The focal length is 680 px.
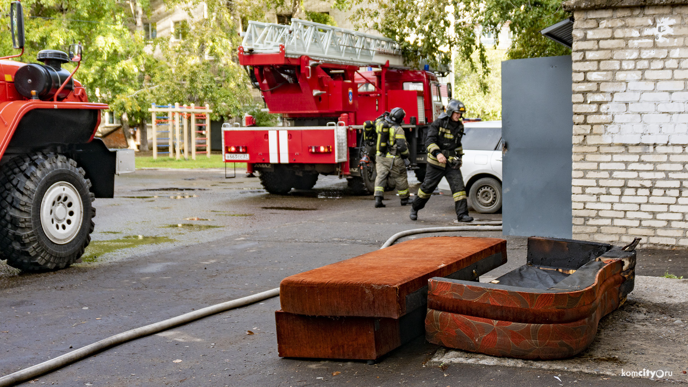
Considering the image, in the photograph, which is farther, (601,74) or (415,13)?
(415,13)

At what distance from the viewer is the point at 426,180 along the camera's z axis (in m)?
9.61

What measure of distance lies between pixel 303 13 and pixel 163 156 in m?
9.48

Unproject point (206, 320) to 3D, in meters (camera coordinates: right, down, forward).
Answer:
(-0.97, 0.90, 4.80)

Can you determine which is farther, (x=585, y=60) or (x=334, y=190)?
(x=334, y=190)

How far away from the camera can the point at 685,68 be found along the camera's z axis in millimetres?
6363

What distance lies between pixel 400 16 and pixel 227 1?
11.6m

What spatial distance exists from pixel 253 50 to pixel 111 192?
19.9ft

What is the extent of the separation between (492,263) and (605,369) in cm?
144

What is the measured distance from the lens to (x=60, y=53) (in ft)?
22.8

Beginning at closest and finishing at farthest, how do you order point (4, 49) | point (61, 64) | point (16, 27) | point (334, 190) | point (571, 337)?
point (571, 337)
point (16, 27)
point (61, 64)
point (334, 190)
point (4, 49)

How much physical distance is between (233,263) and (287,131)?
643cm

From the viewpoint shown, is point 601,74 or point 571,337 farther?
point 601,74

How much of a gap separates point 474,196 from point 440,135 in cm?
146

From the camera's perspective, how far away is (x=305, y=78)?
13.3 meters

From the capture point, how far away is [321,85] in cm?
1347

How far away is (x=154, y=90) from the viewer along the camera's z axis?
85.1 ft

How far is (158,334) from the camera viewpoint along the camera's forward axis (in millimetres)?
4477

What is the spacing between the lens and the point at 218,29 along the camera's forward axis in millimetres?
26188

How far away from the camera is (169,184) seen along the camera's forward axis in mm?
16266

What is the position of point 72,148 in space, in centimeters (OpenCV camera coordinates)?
(-290, -48, 727)

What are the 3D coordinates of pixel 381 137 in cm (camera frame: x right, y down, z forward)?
(65, -98, 1182)

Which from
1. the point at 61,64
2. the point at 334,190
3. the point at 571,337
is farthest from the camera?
the point at 334,190
